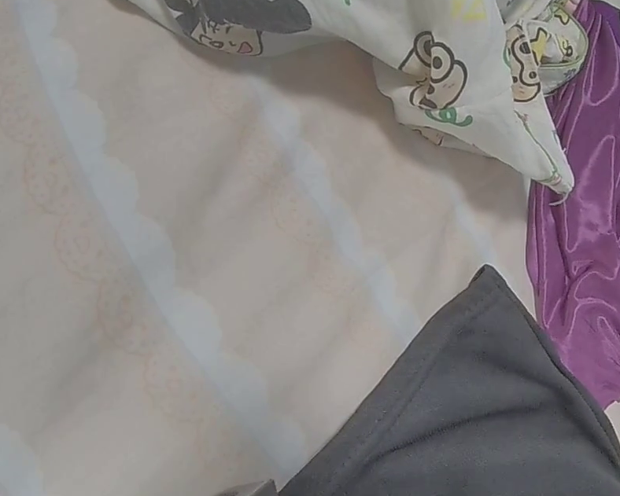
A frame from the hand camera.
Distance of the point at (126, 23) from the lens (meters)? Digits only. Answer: 0.169
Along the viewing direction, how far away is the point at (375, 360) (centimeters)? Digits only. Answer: 17.4
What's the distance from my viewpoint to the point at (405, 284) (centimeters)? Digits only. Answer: 19.1
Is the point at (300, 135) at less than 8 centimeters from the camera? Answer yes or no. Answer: No.
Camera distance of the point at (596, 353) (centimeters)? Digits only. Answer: 21.1
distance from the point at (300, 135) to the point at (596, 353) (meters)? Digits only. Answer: 0.221
